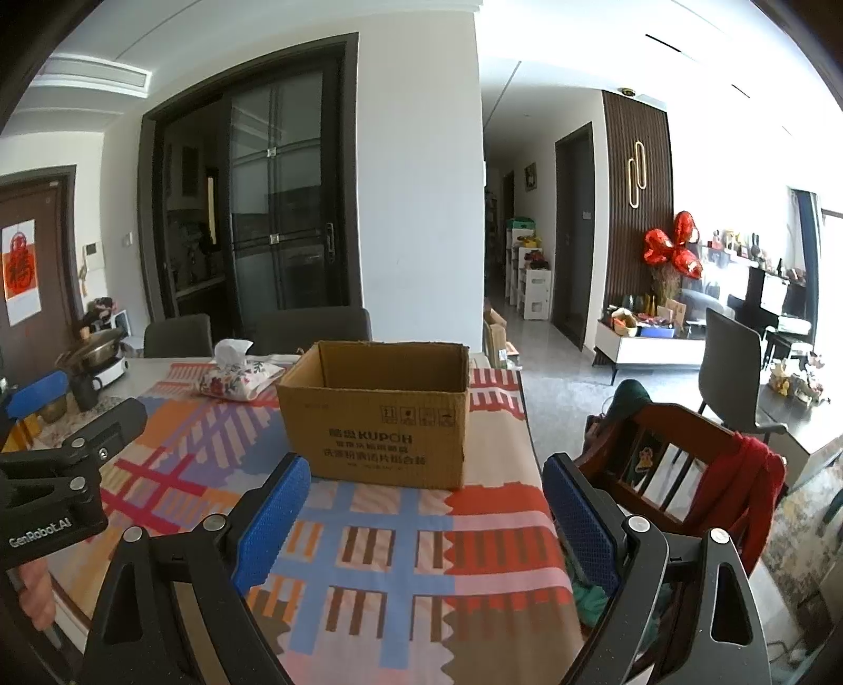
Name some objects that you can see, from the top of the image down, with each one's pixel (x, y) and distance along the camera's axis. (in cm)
1. red balloon: [685, 230], 182.8 cm
2. brown wooden door: [575, 237], 287.7 cm
3. red balloon: [658, 247], 189.8 cm
4. glass sliding door: [288, 250], 157.0 cm
5. red balloon: [686, 263], 174.6 cm
6. white storage shelf: [534, 286], 351.6 cm
7. brown cardboard box: [679, 309], 196.2 cm
8. brown cardboard box: [494, 330], 162.3 cm
9. dark gray chair: [287, 331], 89.7 cm
10. dark gray chair: [189, 335], 94.8 cm
11. brown cardboard box: [383, 413], 35.6 cm
12. wooden chair: [607, 462], 52.6 cm

